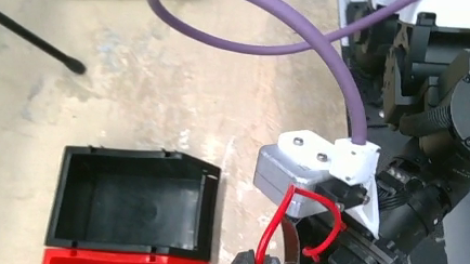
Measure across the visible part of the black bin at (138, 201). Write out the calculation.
Actual size ≈ 18.2 cm
Opposite edges: (56, 194), (215, 208)
Size in pixels = √((215 - 56)² + (208 - 194)²) = 160 px
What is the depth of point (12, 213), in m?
0.55
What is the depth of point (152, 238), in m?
0.55
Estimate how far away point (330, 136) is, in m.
0.58
